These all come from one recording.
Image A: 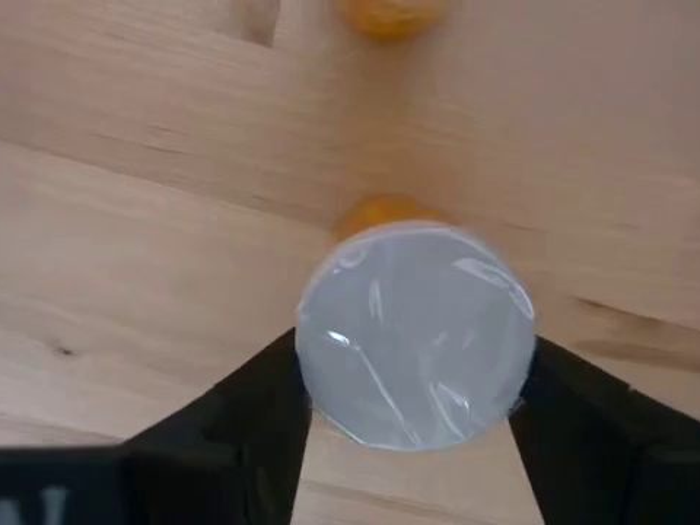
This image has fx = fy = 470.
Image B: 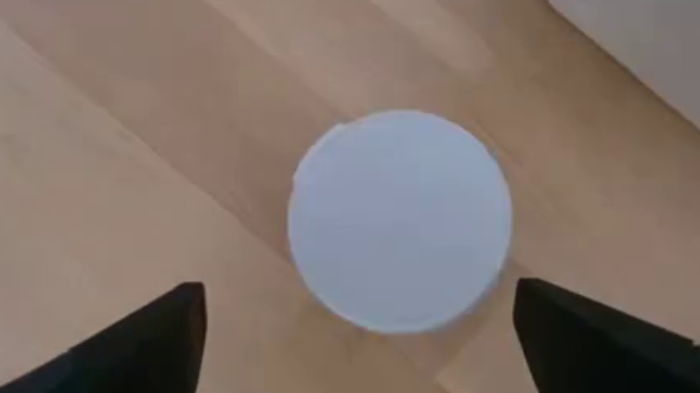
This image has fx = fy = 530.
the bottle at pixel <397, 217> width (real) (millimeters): 44
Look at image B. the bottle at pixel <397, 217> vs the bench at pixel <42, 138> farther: bench
